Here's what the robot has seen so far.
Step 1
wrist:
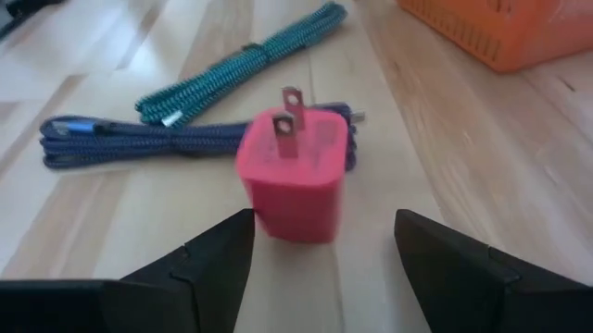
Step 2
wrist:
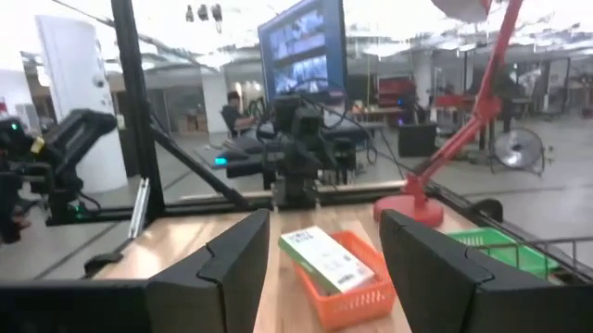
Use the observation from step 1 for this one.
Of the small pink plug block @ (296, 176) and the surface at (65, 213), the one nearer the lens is the small pink plug block @ (296, 176).
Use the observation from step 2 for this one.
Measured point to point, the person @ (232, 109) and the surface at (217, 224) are 395.7 cm apart.
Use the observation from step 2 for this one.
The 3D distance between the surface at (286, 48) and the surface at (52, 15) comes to 385.6 cm.
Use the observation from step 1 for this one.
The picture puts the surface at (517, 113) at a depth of 15.3 cm.
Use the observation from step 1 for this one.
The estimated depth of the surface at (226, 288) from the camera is 7.7 cm.
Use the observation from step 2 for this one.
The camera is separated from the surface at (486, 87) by 59.8 cm.
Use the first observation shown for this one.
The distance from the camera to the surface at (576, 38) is 16.4 cm.
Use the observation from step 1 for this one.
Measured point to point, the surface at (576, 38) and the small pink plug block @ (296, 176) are 18.6 cm apart.
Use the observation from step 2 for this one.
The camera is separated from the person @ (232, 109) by 445.8 cm.
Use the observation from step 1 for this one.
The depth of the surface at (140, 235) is 12.5 cm.
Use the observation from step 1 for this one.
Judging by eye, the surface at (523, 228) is 11.2 cm from the camera.
